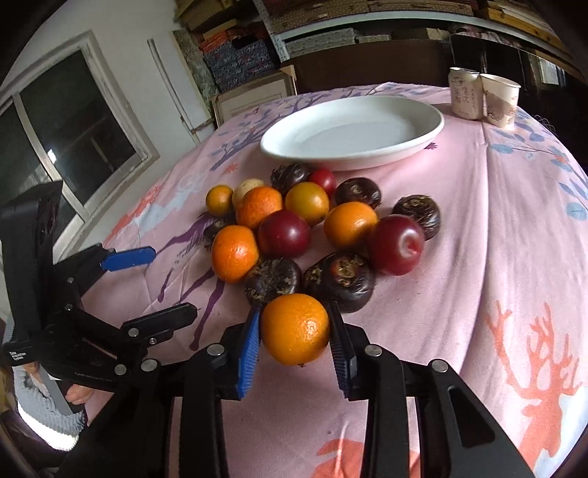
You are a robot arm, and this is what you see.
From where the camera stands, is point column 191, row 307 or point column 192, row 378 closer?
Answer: point column 192, row 378
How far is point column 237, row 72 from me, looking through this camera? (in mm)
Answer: 1141mm
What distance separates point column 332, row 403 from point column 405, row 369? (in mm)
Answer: 51mm
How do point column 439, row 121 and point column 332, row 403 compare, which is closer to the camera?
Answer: point column 332, row 403
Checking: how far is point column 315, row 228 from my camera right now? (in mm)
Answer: 192mm
